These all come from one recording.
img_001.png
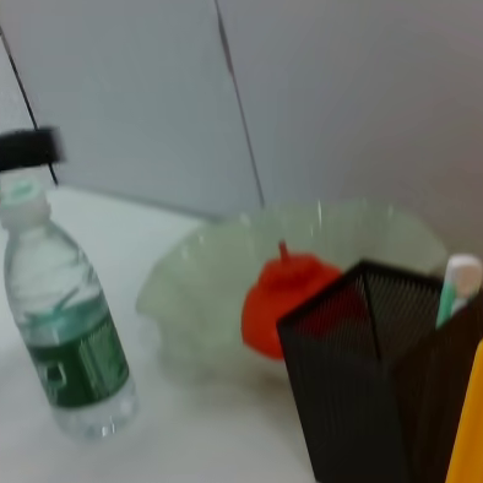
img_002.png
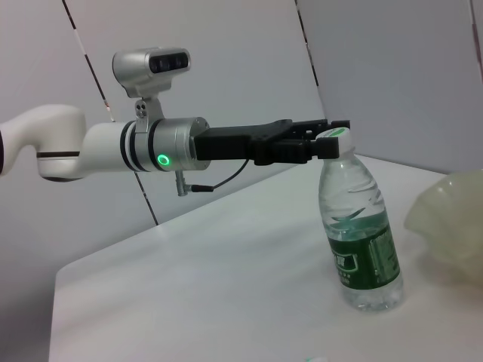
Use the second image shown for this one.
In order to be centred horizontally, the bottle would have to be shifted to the left.
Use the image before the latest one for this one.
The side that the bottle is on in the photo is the left.
